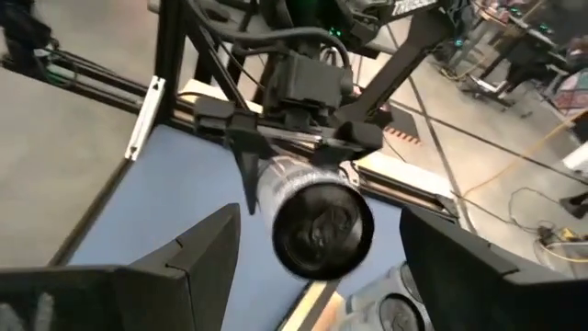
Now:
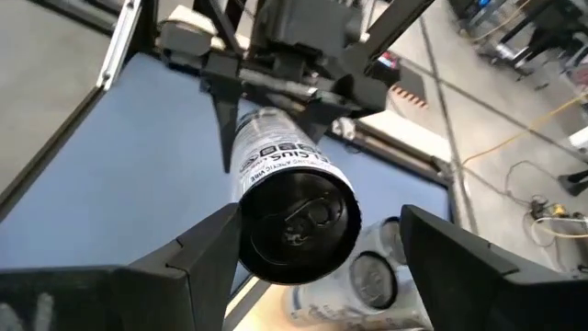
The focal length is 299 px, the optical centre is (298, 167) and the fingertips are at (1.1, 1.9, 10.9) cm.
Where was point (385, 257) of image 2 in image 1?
[408, 298]
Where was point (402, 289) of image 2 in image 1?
[428, 328]
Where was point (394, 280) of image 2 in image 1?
[420, 320]
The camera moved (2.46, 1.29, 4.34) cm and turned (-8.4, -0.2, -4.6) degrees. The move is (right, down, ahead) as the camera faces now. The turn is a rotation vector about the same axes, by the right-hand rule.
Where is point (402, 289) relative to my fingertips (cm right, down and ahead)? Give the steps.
In image 1: (428, 328)
Lens distortion: small
With the camera's turn undone = (428, 328) rotated by (8.4, 0.2, 4.6) degrees = (410, 284)
Shift in x = 410 − 402 = 8 px, too small to triangulate
Estimated depth ≈ 31.9 cm
Right of the camera ≈ 11.3 cm
Down from the camera ≈ 13.1 cm
Offset = (right, down, depth) − fingertips = (11.3, 13.1, 31.9) − (1.1, 1.9, 10.9) = (10.2, 11.2, 21.0) cm
Would closing now pinch that exact spot? no
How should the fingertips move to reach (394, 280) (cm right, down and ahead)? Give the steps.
In image 1: (420, 320)
Lens distortion: small
With the camera's turn undone = (420, 320) rotated by (8.4, 0.2, 4.6) degrees = (403, 277)
Shift in x = 403 − 394 = 9 px, too small to triangulate
Estimated depth ≈ 27.9 cm
Right of the camera ≈ 9.1 cm
Down from the camera ≈ 10.7 cm
Offset = (right, down, depth) − fingertips = (9.1, 10.7, 27.9) − (1.1, 1.9, 10.9) = (8.0, 8.8, 17.0) cm
Would closing now pinch that exact spot? no
